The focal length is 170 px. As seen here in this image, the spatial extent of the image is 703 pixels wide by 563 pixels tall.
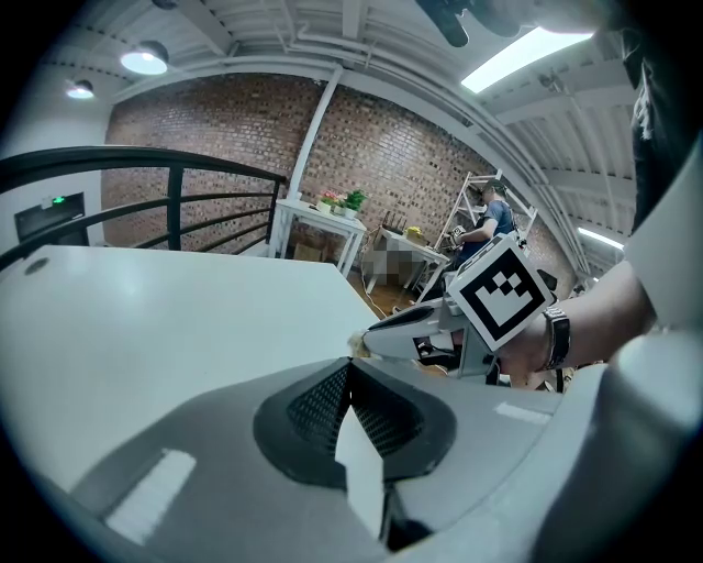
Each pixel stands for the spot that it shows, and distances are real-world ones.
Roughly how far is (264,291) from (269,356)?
12.2 centimetres

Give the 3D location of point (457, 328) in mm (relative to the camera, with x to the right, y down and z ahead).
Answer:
(87, 40, 123)

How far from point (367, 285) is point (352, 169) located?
1.525 metres

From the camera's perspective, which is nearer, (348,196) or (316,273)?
(316,273)

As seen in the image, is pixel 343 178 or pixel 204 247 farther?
pixel 343 178

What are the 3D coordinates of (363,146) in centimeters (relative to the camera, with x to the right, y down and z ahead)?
(12.7, -167.4, 176.8)

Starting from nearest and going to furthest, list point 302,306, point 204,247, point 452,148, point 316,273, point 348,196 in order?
point 302,306, point 316,273, point 204,247, point 348,196, point 452,148

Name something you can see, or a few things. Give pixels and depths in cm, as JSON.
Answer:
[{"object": "tissue", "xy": [356, 343], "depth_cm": 21.3}]

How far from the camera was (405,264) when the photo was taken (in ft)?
8.296

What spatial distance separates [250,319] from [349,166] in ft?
7.361

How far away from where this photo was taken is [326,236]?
88.05 inches

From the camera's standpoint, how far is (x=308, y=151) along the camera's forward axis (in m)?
1.632

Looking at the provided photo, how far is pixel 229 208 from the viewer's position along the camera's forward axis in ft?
6.479

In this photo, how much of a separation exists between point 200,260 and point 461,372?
1.394ft

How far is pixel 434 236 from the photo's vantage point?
7.732 ft

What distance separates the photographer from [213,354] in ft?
0.449

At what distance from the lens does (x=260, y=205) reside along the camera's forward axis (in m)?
2.010

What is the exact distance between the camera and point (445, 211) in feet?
7.168
